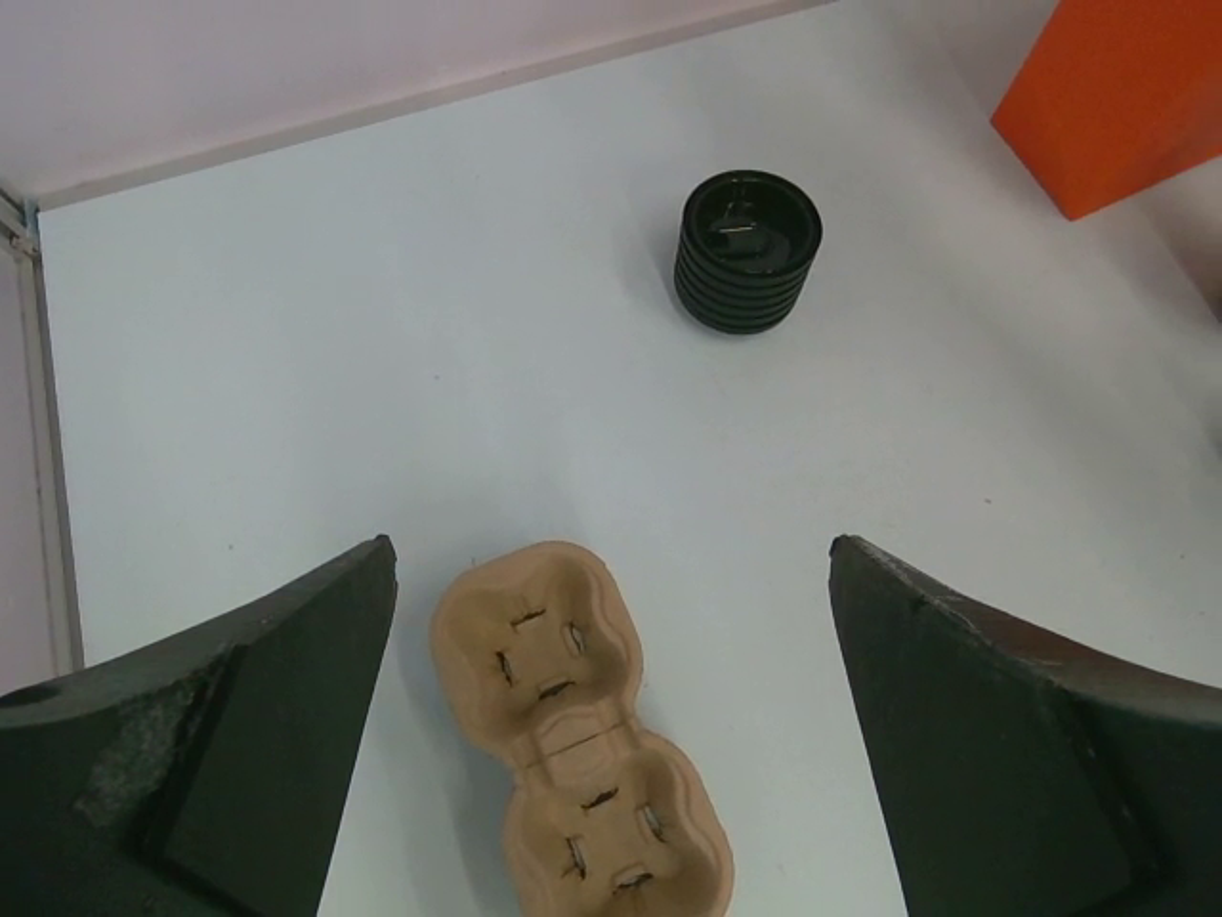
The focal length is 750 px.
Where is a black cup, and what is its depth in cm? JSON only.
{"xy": [753, 230], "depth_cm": 50.0}
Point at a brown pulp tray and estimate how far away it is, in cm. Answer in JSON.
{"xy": [613, 830], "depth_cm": 40.2}
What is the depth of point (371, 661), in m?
0.137
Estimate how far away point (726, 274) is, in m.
0.470
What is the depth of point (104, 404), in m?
0.513
